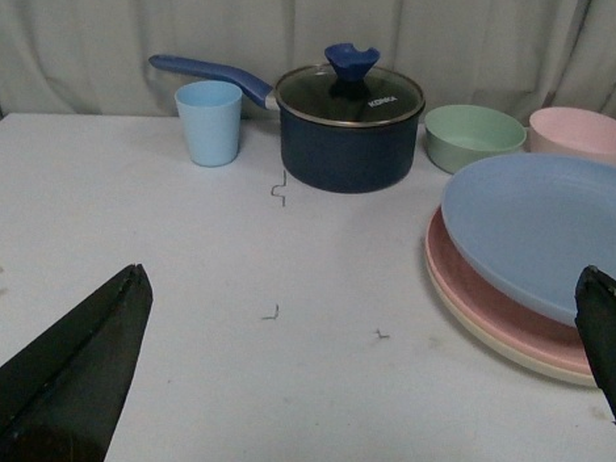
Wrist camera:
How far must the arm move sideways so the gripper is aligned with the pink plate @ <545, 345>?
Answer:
16.3 cm right
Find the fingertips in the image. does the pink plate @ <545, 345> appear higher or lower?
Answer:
lower
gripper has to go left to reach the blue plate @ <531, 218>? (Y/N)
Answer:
N
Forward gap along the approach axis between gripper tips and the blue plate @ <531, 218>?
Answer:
approx. 31.5 cm
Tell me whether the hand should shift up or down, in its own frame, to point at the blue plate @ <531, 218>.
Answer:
down
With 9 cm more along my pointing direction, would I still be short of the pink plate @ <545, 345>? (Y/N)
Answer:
Y
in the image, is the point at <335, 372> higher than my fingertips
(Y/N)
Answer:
N
